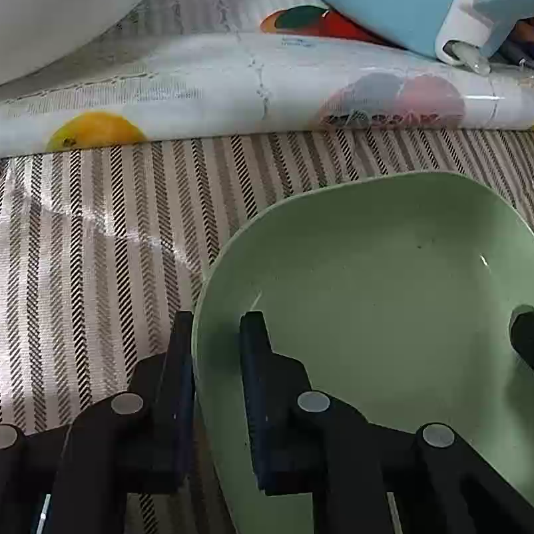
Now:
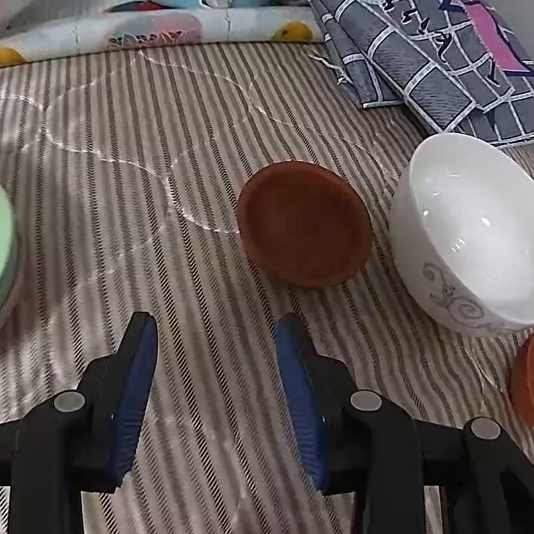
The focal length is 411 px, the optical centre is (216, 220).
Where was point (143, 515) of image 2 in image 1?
out of view
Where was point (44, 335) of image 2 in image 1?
out of view
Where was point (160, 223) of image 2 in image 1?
hidden
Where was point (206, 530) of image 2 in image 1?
out of view
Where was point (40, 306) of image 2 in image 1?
out of view
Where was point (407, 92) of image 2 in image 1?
out of view
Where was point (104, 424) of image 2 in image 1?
on the gripper
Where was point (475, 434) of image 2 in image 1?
on the gripper
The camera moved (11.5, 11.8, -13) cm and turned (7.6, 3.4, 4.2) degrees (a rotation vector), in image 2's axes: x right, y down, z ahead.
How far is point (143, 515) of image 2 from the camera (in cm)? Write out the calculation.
In image 1: out of view, so can't triangulate
Depth ≈ 14.0 cm
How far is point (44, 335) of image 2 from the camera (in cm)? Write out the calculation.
In image 1: out of view, so can't triangulate
Depth ≈ 17.9 cm
